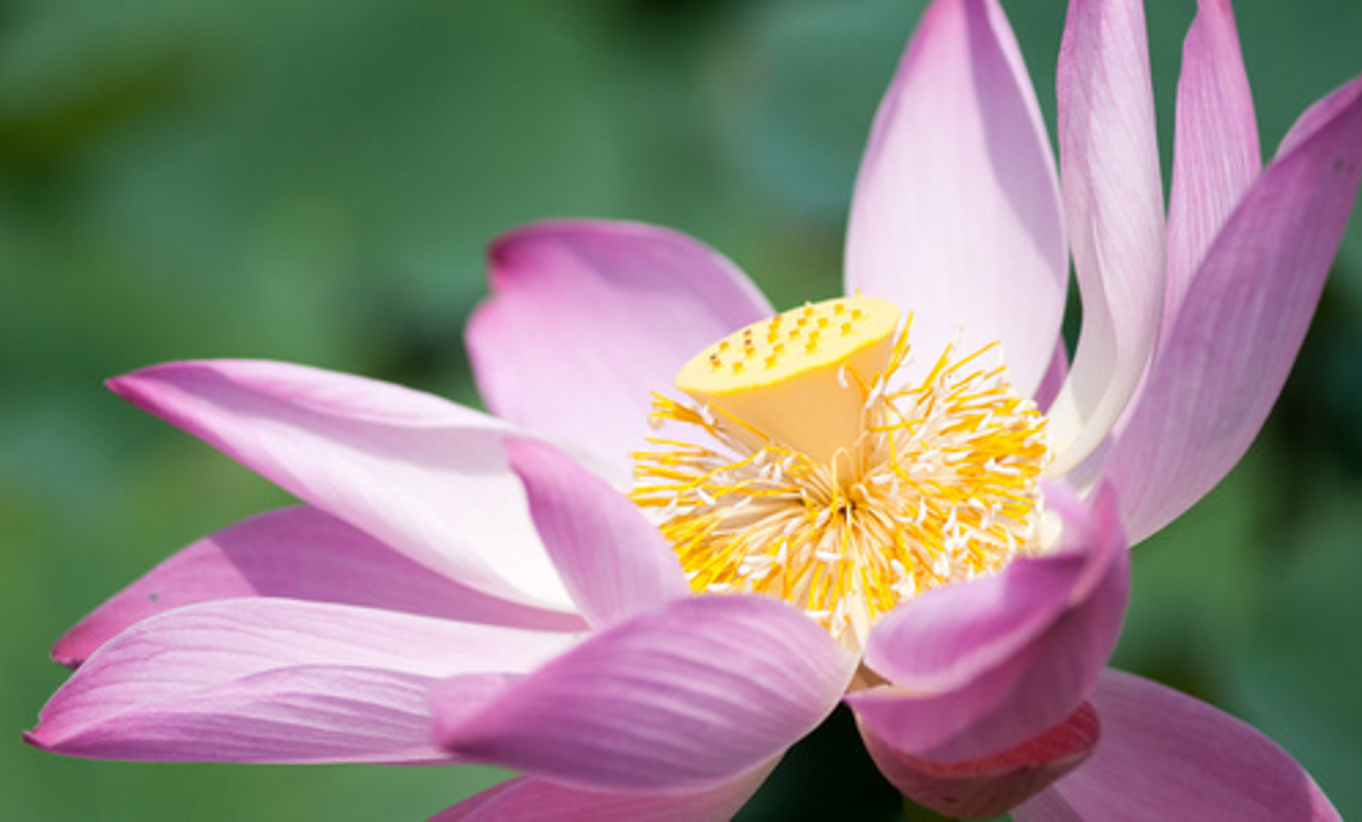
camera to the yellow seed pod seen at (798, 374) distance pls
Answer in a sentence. The camera sees the yellow seed pod seen at (798, 374) at a depth of 0.405 meters.
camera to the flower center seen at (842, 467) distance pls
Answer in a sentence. The camera sees the flower center seen at (842, 467) at a depth of 0.417 meters.
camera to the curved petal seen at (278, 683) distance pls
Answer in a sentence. The camera sees the curved petal seen at (278, 683) at a depth of 0.347 meters.
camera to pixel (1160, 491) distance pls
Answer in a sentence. The camera sees pixel (1160, 491) at a depth of 0.357 meters.
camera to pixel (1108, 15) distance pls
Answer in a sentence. The camera sees pixel (1108, 15) at a depth of 0.382 meters.
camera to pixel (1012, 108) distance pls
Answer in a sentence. The camera sees pixel (1012, 108) at a depth of 0.443 meters.
